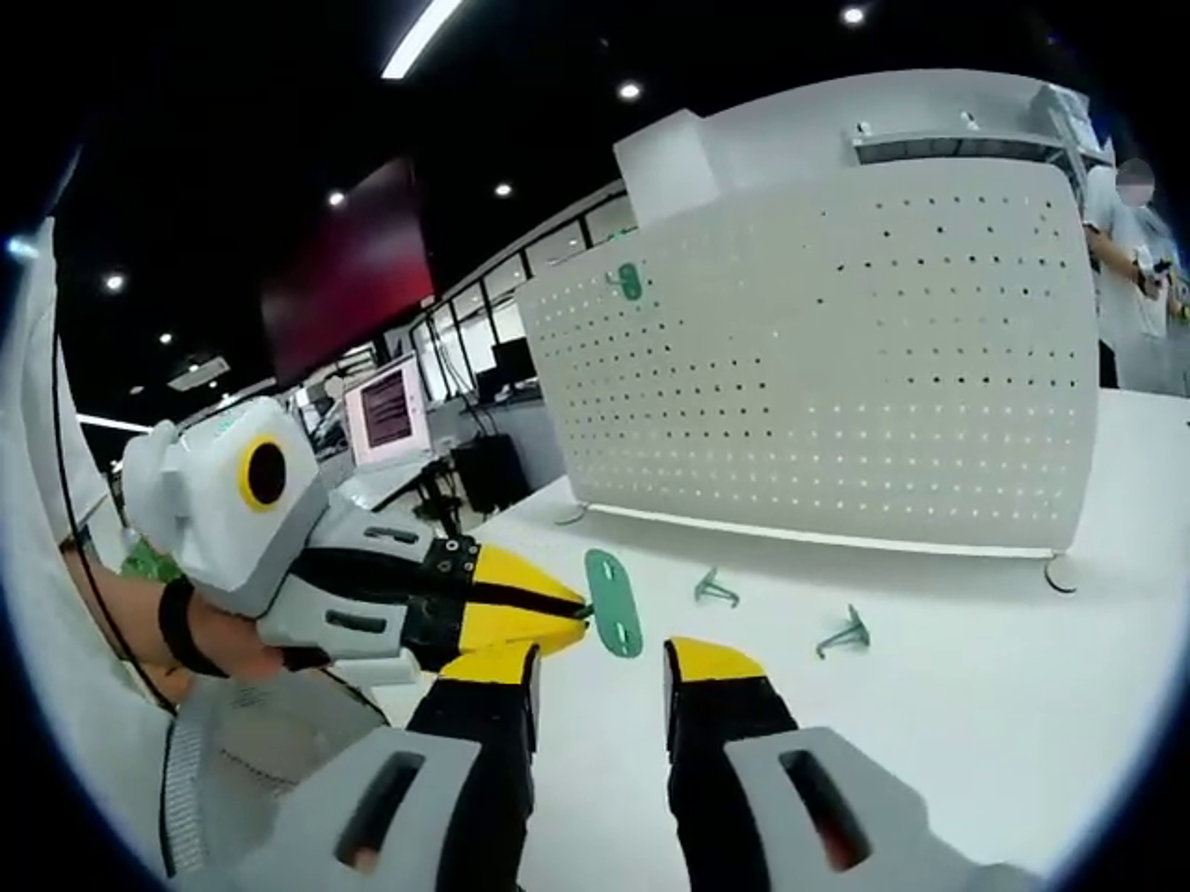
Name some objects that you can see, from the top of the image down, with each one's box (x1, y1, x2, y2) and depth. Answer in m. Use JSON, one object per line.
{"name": "large red screen", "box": [262, 160, 433, 385], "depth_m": 0.613}
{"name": "green plastic hook", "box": [606, 262, 643, 301], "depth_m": 0.415}
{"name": "computer monitor", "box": [493, 338, 537, 385], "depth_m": 2.928}
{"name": "computer monitor", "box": [344, 355, 431, 466], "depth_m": 0.837}
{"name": "computer monitor", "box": [476, 366, 506, 405], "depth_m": 2.914}
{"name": "green plastic hook", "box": [586, 550, 643, 658], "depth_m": 0.134}
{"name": "green plastic hook", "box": [694, 567, 740, 610], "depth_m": 0.370}
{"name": "green plastic hook", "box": [816, 606, 870, 660], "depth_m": 0.251}

